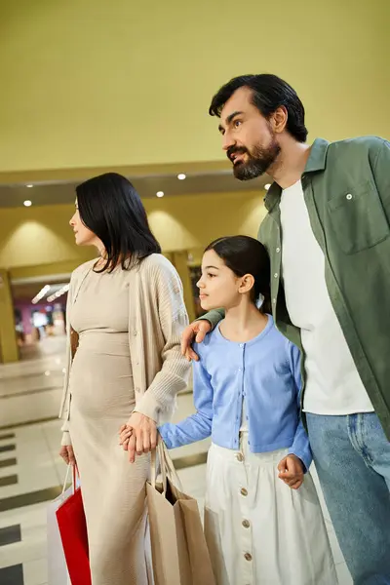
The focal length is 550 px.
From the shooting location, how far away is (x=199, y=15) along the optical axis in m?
6.24

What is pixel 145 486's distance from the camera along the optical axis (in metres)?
1.61

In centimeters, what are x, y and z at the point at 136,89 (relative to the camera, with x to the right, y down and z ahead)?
(-68, -233, 627)

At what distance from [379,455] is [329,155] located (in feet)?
2.45

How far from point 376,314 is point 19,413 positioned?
666cm

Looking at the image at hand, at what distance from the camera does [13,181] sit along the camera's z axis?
255 inches

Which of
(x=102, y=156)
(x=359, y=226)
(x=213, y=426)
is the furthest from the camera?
(x=102, y=156)

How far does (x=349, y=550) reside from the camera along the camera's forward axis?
1457mm

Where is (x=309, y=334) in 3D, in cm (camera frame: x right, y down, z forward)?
(29, 11, 139)

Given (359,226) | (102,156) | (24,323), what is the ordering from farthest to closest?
(24,323)
(102,156)
(359,226)

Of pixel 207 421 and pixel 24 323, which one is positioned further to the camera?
pixel 24 323

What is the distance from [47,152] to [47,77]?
0.80 meters

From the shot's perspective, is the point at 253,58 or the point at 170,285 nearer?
the point at 170,285

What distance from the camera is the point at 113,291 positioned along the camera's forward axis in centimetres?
175

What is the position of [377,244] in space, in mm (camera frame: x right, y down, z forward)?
(422, -111, 1261)

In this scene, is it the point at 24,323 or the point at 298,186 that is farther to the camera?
the point at 24,323

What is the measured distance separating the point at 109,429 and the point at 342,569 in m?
1.35

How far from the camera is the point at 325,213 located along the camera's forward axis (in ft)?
4.36

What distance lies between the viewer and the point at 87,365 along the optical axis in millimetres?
1721

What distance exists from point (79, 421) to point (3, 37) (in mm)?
5384

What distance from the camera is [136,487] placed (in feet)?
5.41

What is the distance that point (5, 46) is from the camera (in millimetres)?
5812

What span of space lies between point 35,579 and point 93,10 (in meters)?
5.58
